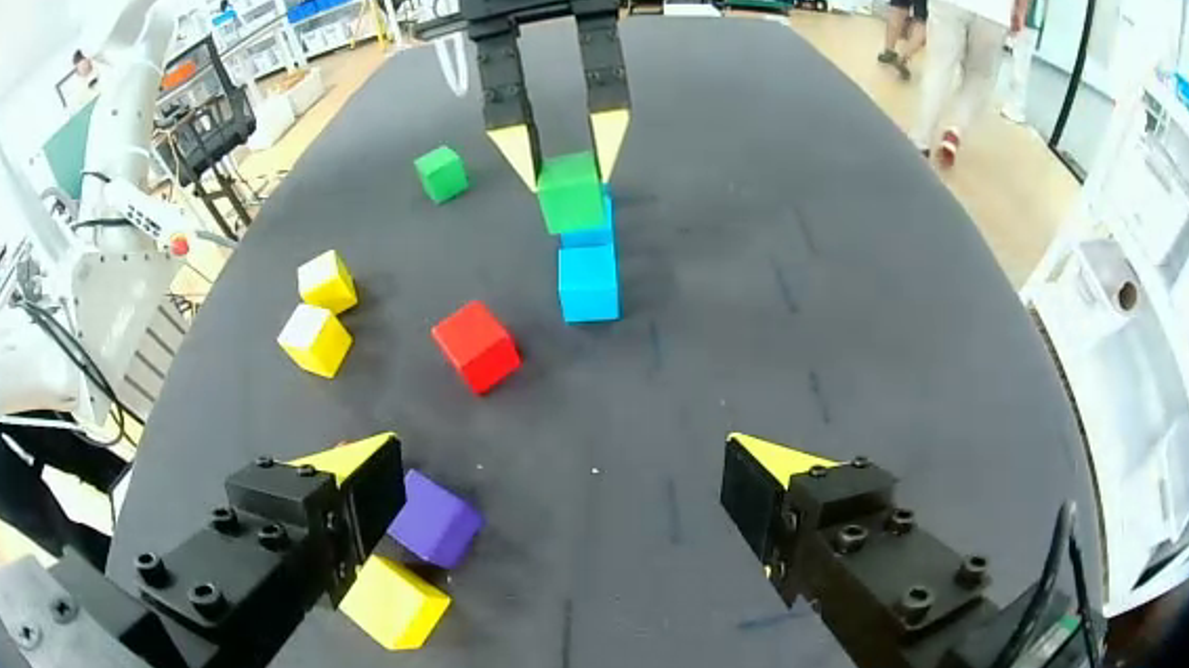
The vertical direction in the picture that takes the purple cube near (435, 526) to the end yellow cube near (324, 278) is up.
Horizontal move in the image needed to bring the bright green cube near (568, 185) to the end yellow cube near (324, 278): left.
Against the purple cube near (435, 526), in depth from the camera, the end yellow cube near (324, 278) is farther.
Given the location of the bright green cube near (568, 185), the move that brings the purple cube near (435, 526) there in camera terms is 5.1 cm to the right, 14.3 cm up and 6.1 cm forward.
